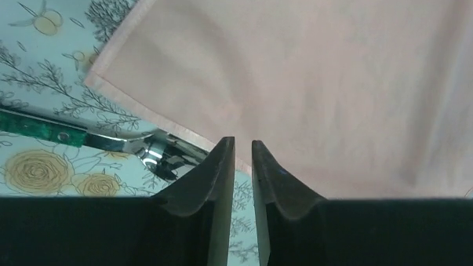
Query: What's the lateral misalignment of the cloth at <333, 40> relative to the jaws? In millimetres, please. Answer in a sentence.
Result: In the left-right direction, the cloth at <333, 40> is displaced from the claw by 67 mm right.
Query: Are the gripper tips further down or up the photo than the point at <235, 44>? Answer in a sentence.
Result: The gripper tips are further down in the photo.
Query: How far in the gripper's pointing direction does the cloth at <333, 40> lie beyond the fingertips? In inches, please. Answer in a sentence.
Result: In the pointing direction, the distance still to close between the jaws and the cloth at <333, 40> is 4.1 in.
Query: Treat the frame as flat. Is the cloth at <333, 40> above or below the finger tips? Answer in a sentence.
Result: In the frame, the cloth at <333, 40> is above the finger tips.
